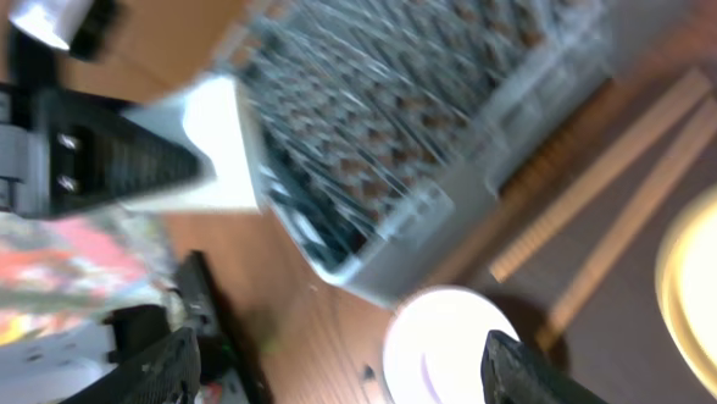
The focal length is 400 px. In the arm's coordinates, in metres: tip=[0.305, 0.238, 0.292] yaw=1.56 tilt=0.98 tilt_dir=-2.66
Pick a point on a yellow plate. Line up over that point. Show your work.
Yellow plate: pixel (693, 261)
Going straight down, the gripper lands at: (549, 377)
Offset right in the picture ≈ 0.112 m
Offset up in the picture ≈ 0.079 m
Picture right, in the arm's axes = (cos(yaw), sin(yaw)) = (cos(1.56), sin(1.56)) = (0.011, 1.000)
Picture up, in the arm's axes = (-sin(yaw), cos(yaw)) = (-1.000, 0.011)
Move = offset right · picture right + offset up · picture up = 0.112 · (0.011, 1.000) + 0.079 · (-1.000, 0.011) = (-0.078, 0.113) m
Target = tip + move = (0.305, 0.238) + (-0.078, 0.113) = (0.227, 0.351) m
Length of the move = √((-0.078)² + 0.113²) = 0.137 m
Lined up before moving (within 0.02 m)? 0.137 ≥ 0.02, so no
